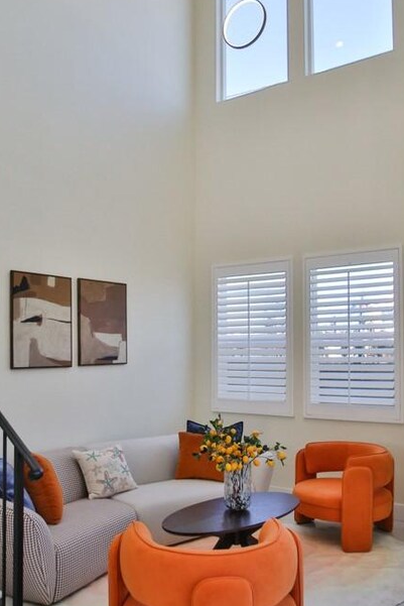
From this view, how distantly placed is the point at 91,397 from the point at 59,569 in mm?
1988

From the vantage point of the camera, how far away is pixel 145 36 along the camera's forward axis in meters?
6.65

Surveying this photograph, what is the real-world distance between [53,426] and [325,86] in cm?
426

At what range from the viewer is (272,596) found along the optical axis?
2.85 metres

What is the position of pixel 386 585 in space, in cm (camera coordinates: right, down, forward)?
(122, 186, 442)

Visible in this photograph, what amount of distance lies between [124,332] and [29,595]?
276cm

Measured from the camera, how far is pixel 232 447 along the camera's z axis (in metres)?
4.17

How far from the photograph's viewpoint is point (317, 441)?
6.41 metres

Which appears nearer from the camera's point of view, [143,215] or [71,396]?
[71,396]

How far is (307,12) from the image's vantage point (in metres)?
6.66

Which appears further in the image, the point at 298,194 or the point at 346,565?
the point at 298,194

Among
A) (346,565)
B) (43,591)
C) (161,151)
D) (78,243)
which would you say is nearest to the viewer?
(43,591)

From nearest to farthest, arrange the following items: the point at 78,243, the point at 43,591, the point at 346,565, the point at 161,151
the point at 43,591 < the point at 346,565 < the point at 78,243 < the point at 161,151

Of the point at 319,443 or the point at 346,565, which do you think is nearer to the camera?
the point at 346,565

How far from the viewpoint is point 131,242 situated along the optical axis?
6.43 metres

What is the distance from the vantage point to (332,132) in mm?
6414

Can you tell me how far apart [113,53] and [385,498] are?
15.7 ft

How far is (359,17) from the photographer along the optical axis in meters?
6.37

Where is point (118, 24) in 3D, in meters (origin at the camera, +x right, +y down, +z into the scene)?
(-0.85, -2.82, 6.27)

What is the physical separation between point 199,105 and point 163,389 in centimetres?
333

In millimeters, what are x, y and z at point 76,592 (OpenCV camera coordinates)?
(-812, 1849, 4195)

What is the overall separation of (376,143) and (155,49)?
2.59m

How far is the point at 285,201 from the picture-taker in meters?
6.69
